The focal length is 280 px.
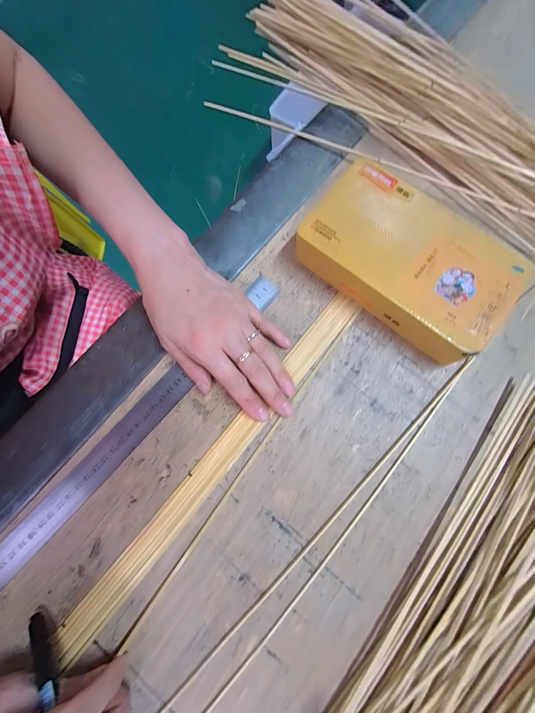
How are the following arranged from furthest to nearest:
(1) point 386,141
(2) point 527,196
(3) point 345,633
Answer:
(1) point 386,141
(2) point 527,196
(3) point 345,633

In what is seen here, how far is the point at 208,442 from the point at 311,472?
3.74 inches

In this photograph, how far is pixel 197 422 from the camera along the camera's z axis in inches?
9.71

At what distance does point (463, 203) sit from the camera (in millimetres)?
287

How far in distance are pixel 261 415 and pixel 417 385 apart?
145 millimetres

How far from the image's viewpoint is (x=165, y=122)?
1524mm

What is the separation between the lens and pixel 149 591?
0.696ft

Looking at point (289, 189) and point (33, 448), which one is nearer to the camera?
point (33, 448)

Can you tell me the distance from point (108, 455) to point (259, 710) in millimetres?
226

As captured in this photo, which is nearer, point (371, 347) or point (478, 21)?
point (371, 347)

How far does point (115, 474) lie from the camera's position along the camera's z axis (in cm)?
23.8

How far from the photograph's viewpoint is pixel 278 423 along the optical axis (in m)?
0.243

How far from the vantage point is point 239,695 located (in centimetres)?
19.4

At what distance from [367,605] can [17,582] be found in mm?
281

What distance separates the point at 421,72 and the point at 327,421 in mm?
376

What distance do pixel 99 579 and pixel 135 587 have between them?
3.1 centimetres

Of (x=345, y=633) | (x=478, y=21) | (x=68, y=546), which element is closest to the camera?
(x=345, y=633)

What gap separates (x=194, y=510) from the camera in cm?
22.6

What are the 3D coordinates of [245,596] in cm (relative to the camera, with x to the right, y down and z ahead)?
(-1.7, 19.1, 20.9)

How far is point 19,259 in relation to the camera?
226mm

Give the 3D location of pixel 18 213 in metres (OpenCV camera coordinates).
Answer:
(-0.186, -0.105, 0.217)

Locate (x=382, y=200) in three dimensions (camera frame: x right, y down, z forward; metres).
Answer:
(0.104, -0.139, 0.253)
